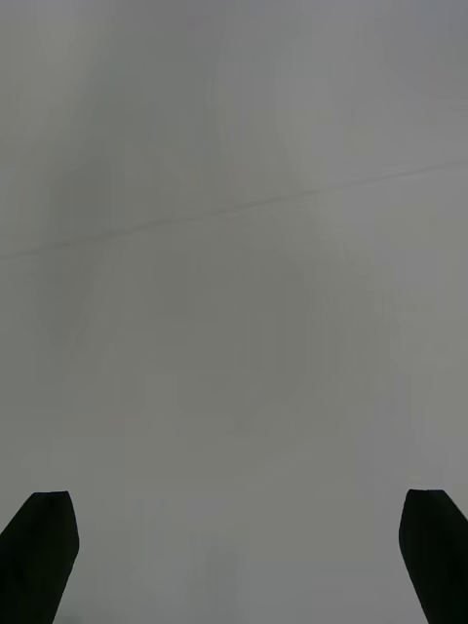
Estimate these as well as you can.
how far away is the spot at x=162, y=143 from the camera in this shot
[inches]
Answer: approx. 14.8in
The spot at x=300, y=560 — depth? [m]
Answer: approx. 0.283m
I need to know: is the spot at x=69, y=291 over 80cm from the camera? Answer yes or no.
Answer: no
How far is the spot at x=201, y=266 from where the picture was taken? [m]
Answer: approx. 0.342m
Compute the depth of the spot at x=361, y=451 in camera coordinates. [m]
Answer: approx. 0.291m
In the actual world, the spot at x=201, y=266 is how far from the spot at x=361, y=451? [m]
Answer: approx. 0.200m
